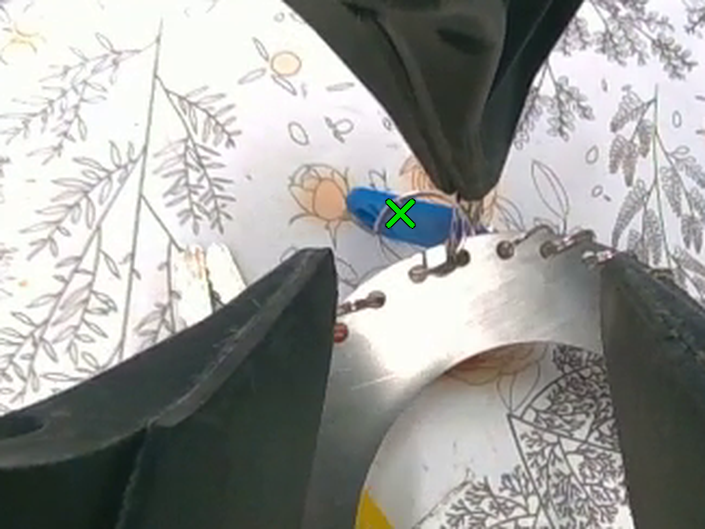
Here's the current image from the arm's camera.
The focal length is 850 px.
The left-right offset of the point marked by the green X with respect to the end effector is 20 millimeters to the left.
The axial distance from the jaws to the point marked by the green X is 62 millimeters.
